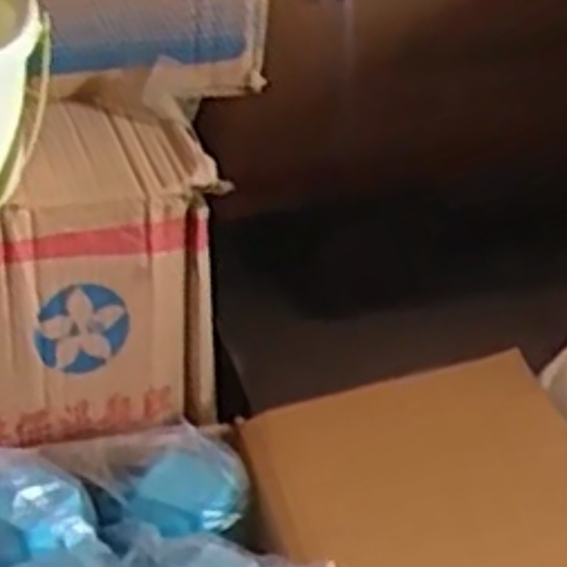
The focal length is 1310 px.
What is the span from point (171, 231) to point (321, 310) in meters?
0.755

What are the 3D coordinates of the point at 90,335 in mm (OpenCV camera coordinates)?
(-144, 39, 971)

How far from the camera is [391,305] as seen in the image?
66.04 inches

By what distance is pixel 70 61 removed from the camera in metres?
1.063

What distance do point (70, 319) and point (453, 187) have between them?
2.290 feet

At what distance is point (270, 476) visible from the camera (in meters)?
0.939

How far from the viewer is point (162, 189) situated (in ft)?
3.103

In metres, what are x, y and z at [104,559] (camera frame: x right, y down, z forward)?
(-0.126, 0.193, 0.904)

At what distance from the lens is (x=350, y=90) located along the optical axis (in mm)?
1462

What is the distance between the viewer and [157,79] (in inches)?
41.58

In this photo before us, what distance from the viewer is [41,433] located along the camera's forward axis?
994mm

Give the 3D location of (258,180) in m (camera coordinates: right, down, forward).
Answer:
(-0.030, -0.122, 1.568)

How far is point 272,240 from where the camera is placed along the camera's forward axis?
1.625 meters

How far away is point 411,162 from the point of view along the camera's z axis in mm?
1537
